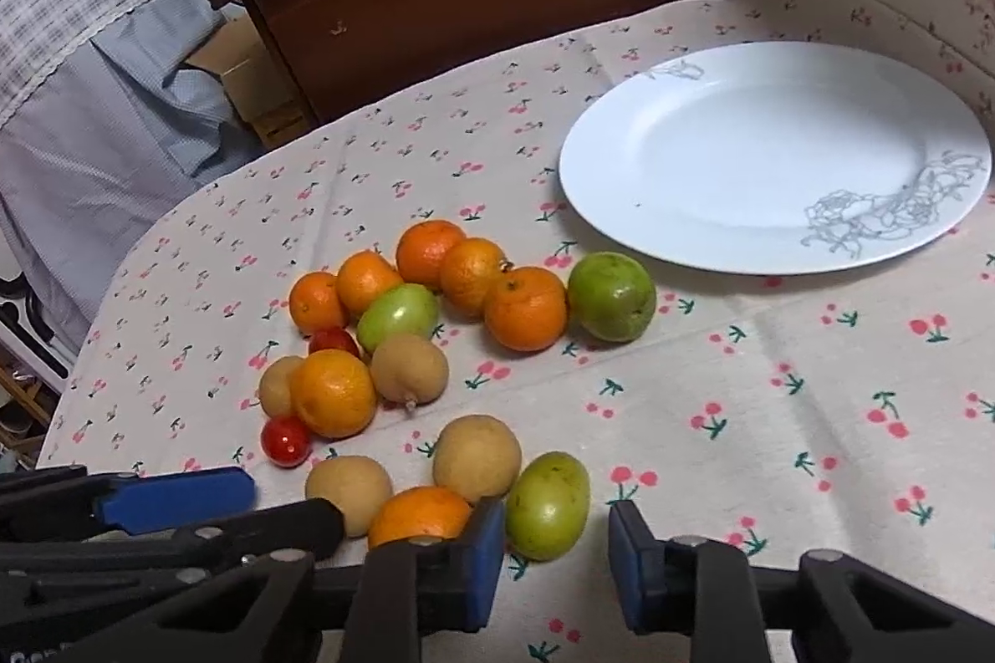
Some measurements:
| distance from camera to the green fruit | 16.4 cm |
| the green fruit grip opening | 2.3 cm |
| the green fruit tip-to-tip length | 3.2 cm |
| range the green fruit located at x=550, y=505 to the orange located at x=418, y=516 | 3.6 cm |
